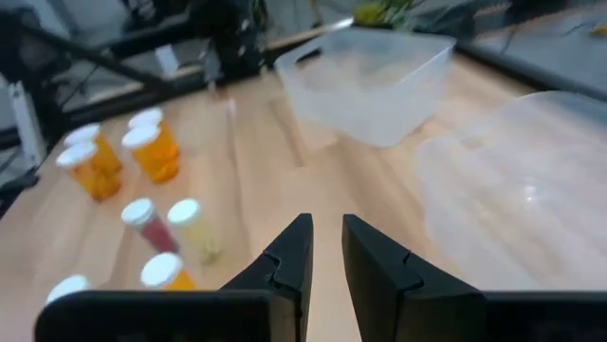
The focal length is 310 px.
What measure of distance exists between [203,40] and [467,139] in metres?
0.488

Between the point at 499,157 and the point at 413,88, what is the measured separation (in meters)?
0.112

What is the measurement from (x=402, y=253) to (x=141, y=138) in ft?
1.205

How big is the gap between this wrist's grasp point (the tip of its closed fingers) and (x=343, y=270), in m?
0.162

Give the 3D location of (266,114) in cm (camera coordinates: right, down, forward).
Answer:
(-5.6, -9.2, 48.9)

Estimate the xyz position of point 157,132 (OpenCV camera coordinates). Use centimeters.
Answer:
(-17.5, -4.9, 37.5)

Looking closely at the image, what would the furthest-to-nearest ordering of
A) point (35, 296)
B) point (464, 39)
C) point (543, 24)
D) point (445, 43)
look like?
point (543, 24)
point (464, 39)
point (445, 43)
point (35, 296)

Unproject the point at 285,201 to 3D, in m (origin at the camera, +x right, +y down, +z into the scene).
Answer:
(-0.016, 0.031, 0.331)

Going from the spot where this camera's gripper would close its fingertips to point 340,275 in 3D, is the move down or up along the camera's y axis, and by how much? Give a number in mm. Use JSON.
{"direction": "down", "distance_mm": 65}

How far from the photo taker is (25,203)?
0.436 metres

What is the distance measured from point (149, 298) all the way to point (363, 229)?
2.63 inches

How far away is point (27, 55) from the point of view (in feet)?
1.723

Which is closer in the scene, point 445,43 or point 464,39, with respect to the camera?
point 445,43

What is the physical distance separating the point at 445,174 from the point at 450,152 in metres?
0.037

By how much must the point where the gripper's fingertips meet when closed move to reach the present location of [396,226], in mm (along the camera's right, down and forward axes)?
(76, 30, 169)

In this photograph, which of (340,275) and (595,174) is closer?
(340,275)

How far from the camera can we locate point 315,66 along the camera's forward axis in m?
0.484

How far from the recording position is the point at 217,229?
0.321 m

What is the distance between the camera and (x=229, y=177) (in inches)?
15.15

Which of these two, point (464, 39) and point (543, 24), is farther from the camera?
point (543, 24)

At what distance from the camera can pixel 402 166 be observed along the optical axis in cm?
33.5

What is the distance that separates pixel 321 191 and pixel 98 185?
0.947 ft

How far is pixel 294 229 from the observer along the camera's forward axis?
9.1 cm

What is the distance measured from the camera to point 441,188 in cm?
30.0

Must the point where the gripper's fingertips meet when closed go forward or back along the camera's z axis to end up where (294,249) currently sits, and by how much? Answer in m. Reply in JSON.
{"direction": "back", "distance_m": 0.033}

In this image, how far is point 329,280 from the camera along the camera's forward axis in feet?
0.824

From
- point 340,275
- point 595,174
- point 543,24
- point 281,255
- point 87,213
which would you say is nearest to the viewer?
point 281,255
